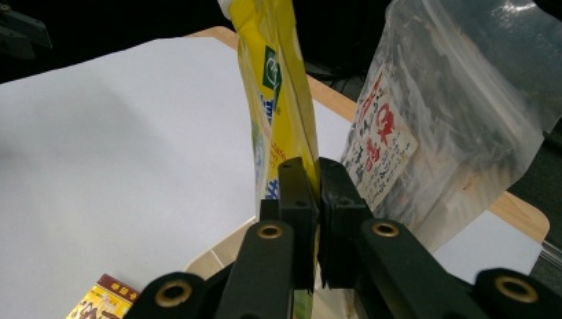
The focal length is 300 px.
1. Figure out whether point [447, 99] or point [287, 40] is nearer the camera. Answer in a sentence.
Point [287, 40] is closer.
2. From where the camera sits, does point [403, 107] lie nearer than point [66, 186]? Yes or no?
Yes
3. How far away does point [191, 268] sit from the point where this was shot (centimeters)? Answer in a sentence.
The camera is 27.4 cm from point [191, 268].
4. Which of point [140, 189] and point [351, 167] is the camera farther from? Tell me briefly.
Point [140, 189], I'd say.
